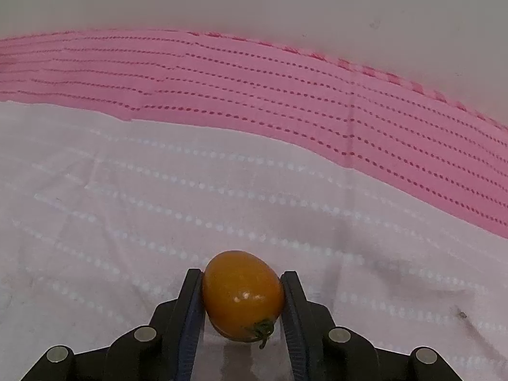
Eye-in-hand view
Before I do anything, I need to know how wide the orange tomato @ 243,298 is. Report lengths in centimeters.
Answer:
About 2.9 cm.
what is distance of the orange tomato @ 243,298 to the camera
Report lengths in centimeters.
Answer:
I'd say 9.4 cm.
